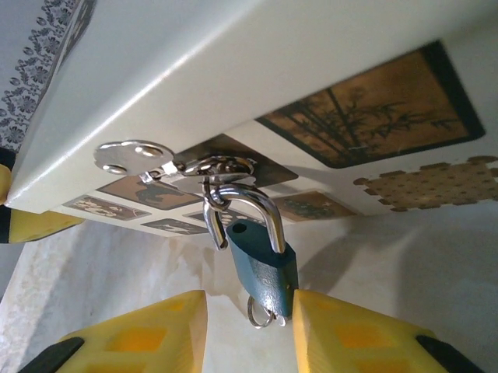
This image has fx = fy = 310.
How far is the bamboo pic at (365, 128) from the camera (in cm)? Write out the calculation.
True span ≈ 3.0 cm
Edges: (308, 153), (462, 87)
Span in the image = sqrt((462 - 308)^2 + (153 - 87)^2) = 168 px
Distance from the camera = focal length * true span / span in the image = 310 * 3.0 / 168 = 5.5 cm
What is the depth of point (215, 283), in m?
0.144
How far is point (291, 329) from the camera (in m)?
0.108
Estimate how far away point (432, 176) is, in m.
0.072
